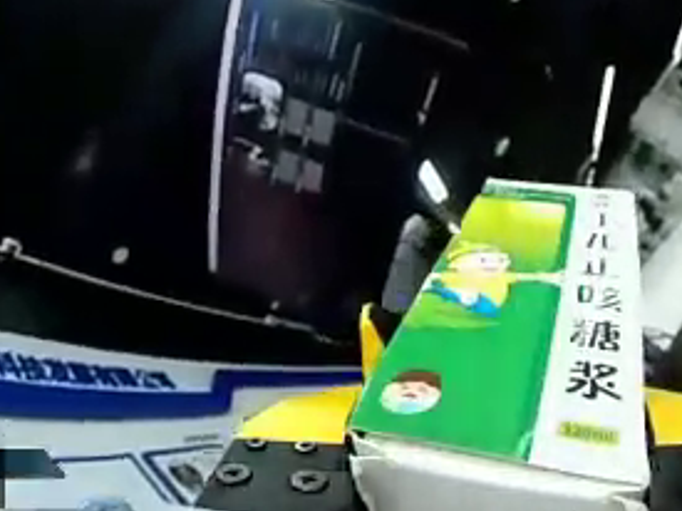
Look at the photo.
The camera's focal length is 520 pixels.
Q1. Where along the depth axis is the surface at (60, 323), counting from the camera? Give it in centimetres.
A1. Roughly 214.8 centimetres

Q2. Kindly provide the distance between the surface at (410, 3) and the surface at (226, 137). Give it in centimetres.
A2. Roughly 239.8 centimetres

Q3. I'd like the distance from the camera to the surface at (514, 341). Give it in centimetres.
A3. Roughly 10.5 centimetres

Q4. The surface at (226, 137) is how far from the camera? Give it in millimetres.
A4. Roughly 846 millimetres

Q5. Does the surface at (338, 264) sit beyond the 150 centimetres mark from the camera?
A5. No

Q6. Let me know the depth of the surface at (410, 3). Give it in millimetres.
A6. Roughly 2804 millimetres

